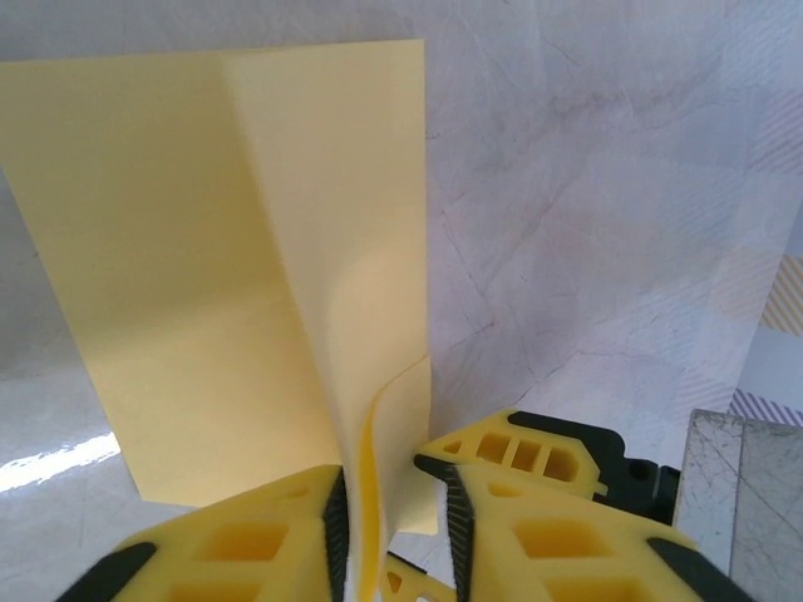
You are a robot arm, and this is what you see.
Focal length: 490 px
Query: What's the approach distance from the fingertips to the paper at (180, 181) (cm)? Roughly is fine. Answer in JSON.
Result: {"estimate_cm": 4}
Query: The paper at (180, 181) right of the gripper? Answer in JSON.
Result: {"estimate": false}
